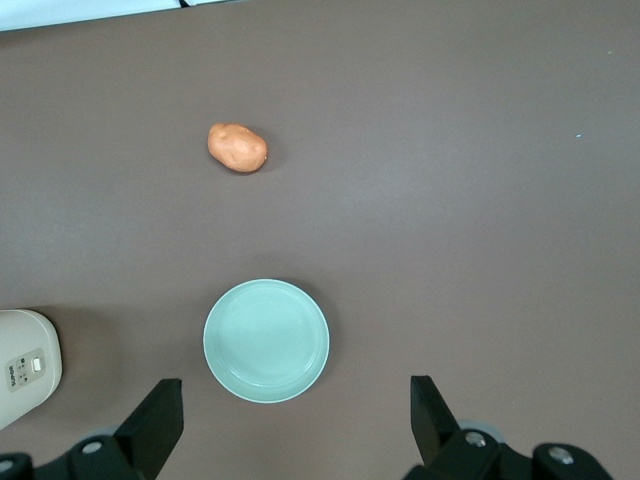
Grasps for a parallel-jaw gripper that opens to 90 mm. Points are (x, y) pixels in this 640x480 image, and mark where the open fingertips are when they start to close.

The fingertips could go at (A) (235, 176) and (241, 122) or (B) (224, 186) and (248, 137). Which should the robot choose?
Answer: A

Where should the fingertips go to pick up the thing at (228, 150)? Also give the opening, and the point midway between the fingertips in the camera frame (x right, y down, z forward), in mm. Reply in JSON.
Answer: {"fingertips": [[225, 173], [251, 125]], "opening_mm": 84, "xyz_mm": [-133, -141, 593]}

